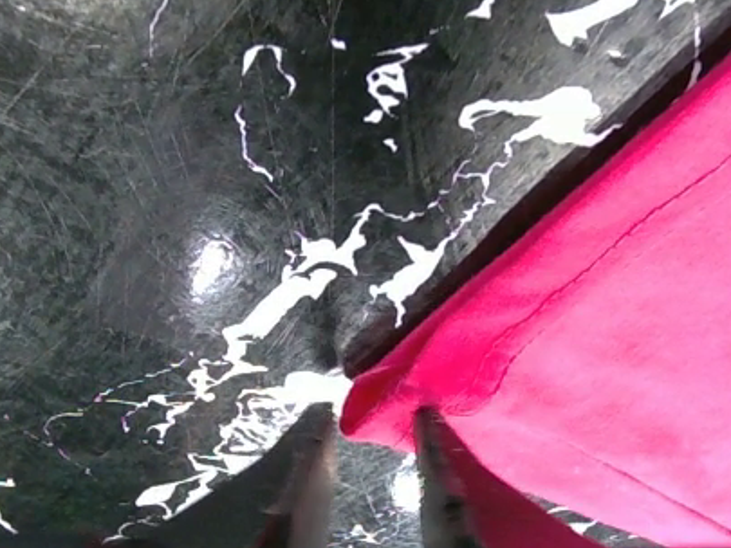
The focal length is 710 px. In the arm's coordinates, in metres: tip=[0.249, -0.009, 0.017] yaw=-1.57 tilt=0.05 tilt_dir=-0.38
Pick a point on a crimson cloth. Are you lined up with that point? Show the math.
Crimson cloth: pixel (708, 357)
Spot straight below the gripper: (374, 409)
Error right in the image ≈ 0.068 m
Error up in the image ≈ 0.016 m
Image right, in the arm's axes = (cos(yaw), sin(yaw)) = (cos(-1.57), sin(-1.57)) = (0.001, -1.000)
Image up, in the arm's axes = (-sin(yaw), cos(yaw)) = (1.000, 0.001)
Move = error right · image right + error up · image up = 0.068 · (0.001, -1.000) + 0.016 · (1.000, 0.001) = (0.016, -0.068) m
New position = tip + move = (0.249, -0.009) + (0.016, -0.068) = (0.265, -0.077) m
Distance to move = √(0.016² + (-0.068)²) = 0.070 m
Lined up (within 0.02 m)? 0.070 ≥ 0.02, so no
